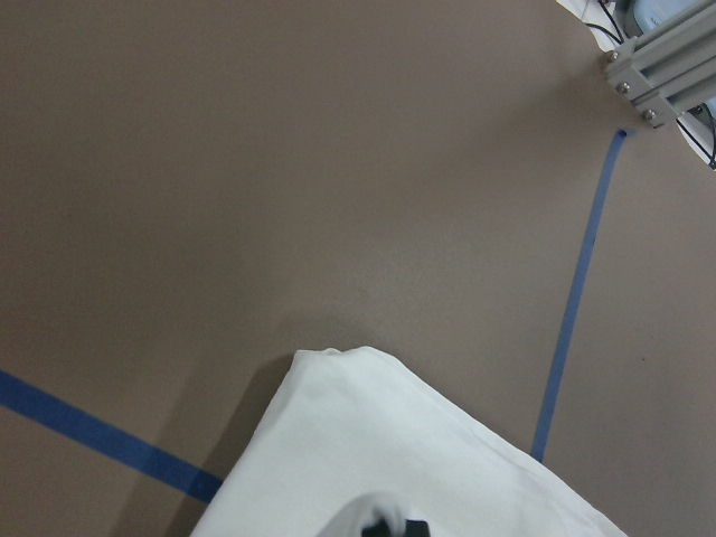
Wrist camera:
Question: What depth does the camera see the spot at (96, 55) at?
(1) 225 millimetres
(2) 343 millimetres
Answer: (1) 225 millimetres

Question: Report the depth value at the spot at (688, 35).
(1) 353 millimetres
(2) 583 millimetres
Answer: (1) 353 millimetres

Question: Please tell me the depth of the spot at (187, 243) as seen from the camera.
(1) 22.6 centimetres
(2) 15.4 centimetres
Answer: (1) 22.6 centimetres

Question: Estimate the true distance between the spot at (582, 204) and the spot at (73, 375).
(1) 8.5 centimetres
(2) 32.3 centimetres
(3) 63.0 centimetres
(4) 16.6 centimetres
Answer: (2) 32.3 centimetres

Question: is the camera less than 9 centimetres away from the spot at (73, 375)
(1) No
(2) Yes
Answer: (1) No

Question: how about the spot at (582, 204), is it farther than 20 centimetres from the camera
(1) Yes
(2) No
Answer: (1) Yes

